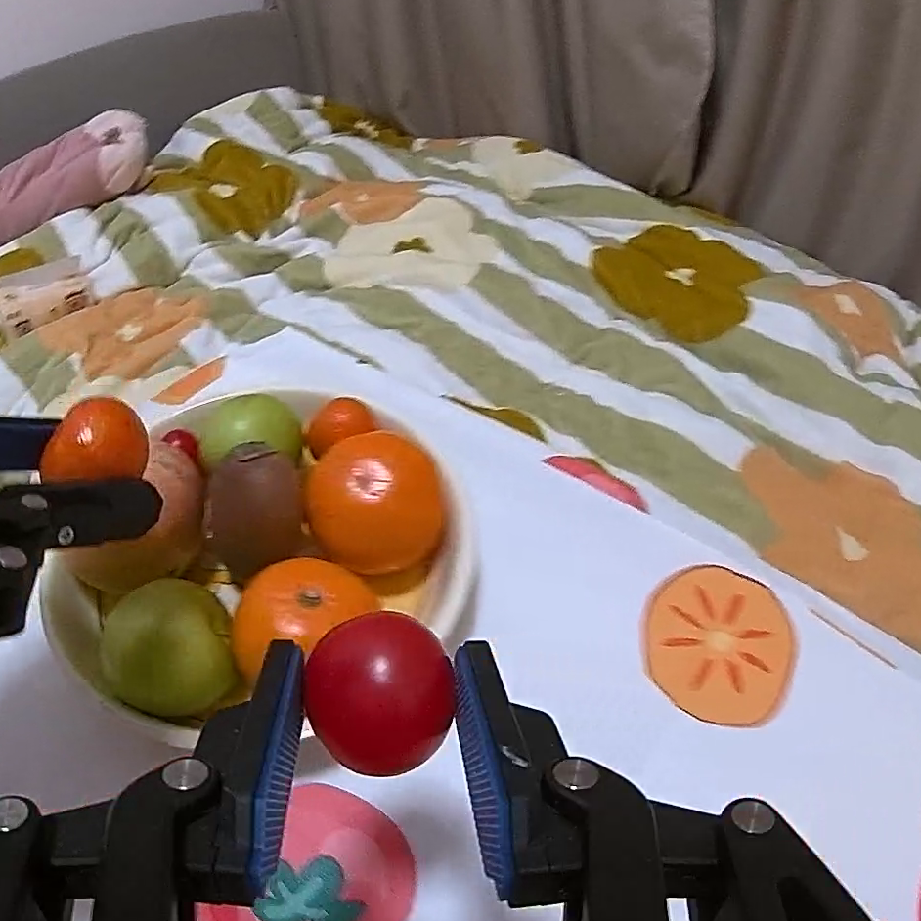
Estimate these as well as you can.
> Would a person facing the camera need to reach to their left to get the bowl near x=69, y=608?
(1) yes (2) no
2
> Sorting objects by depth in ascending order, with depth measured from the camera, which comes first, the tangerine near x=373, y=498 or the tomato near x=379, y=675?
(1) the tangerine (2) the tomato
2
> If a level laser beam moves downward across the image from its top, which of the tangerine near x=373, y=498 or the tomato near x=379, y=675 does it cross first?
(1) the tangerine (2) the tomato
1
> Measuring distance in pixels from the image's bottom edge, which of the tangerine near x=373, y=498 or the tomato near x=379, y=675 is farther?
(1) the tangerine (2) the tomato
1
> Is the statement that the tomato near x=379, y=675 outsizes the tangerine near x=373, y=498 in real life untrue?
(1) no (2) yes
2
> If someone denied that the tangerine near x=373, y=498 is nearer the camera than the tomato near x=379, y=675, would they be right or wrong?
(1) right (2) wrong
1
